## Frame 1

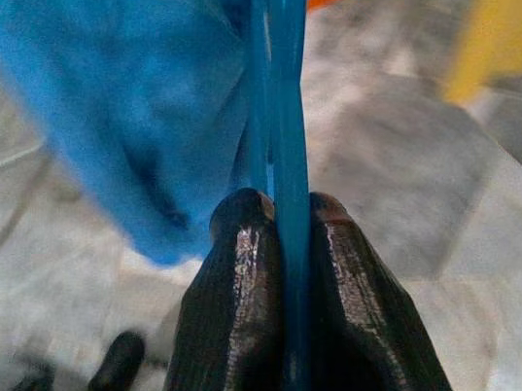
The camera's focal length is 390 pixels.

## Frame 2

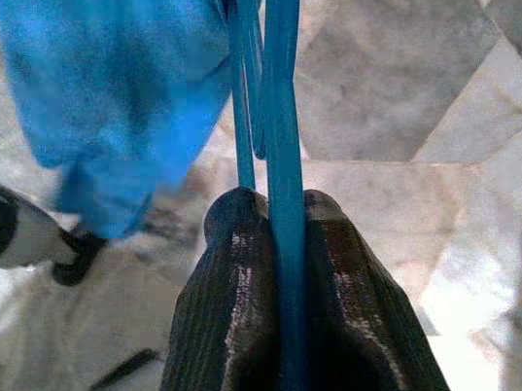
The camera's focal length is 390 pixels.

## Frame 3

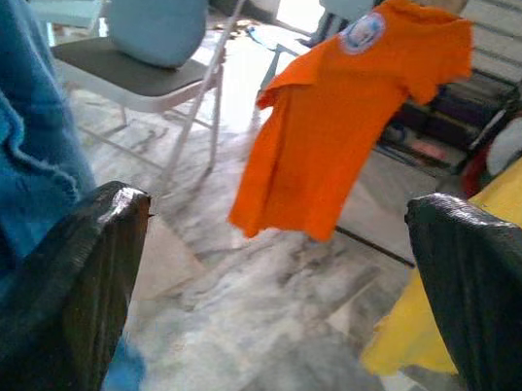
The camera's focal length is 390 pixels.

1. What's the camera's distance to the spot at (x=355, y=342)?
99.1 cm
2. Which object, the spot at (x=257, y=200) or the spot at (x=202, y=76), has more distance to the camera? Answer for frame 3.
the spot at (x=202, y=76)
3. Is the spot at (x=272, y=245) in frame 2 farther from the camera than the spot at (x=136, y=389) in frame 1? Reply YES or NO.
NO
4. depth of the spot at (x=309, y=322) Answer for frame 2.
6.8 cm
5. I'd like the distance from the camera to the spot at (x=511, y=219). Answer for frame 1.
75.4 cm
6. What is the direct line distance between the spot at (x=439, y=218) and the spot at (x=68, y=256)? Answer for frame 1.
75.2 cm
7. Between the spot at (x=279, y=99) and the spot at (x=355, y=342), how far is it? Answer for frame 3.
64.9 cm
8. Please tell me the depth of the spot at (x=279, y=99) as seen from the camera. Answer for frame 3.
67.3 cm
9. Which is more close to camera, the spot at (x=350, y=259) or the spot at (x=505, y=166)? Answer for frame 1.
the spot at (x=350, y=259)
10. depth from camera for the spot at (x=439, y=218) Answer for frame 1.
76.5 cm
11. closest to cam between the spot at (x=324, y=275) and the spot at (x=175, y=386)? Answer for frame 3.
the spot at (x=175, y=386)
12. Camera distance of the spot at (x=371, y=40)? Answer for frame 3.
65.6 cm
